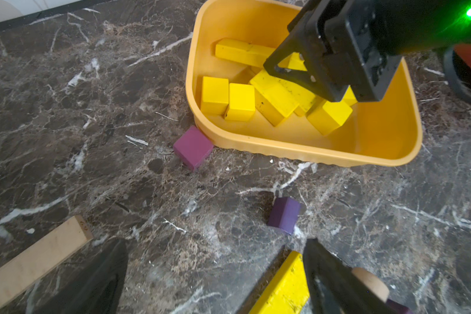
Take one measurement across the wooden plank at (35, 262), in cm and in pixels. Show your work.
Physical size ≈ 2.6 cm
Opposite edges: (26, 249), (45, 275)
Size in pixels = sqrt((45 - 26)^2 + (275 - 249)^2) = 32 px
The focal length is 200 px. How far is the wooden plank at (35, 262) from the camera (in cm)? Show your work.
Distance = focal length * physical size / size in pixels = 200 * 2.6 / 32 = 16.2 cm
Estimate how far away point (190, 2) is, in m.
0.293
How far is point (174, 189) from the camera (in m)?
0.211
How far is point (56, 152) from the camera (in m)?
0.204
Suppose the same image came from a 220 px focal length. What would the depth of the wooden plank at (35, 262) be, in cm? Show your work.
Distance = focal length * physical size / size in pixels = 220 * 2.6 / 32 = 17.9 cm
